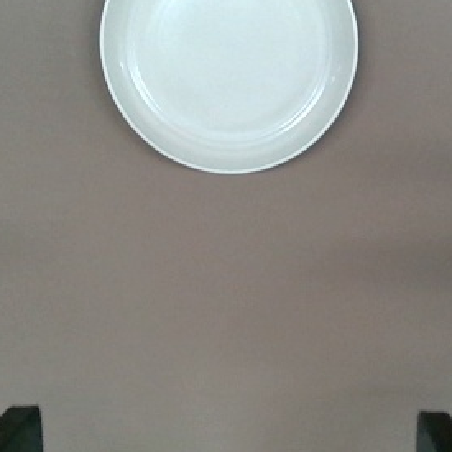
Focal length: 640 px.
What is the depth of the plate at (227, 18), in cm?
49.8
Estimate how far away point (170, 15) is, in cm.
50.0
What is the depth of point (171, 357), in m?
0.598
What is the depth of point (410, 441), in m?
0.635
